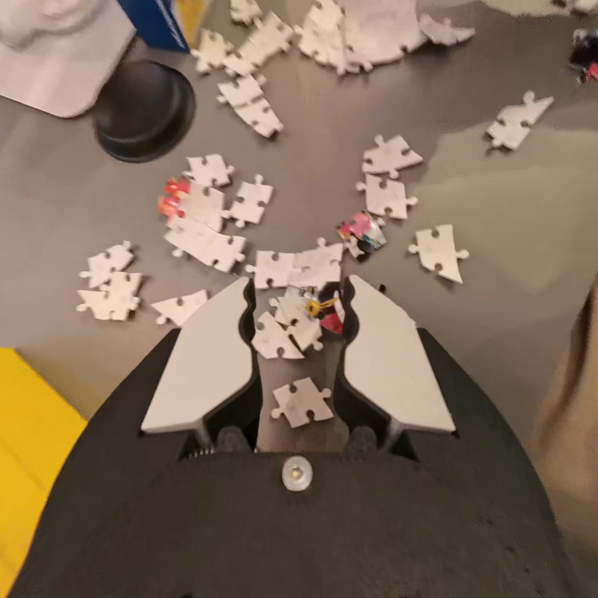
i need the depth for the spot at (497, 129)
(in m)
0.171 m.

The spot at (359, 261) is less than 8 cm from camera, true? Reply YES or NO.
NO.

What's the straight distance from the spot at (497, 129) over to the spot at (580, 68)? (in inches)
2.8 in.

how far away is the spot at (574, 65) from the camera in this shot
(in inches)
6.8 in.

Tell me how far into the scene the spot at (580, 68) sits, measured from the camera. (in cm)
17.1 cm.

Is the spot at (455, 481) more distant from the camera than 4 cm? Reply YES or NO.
YES.

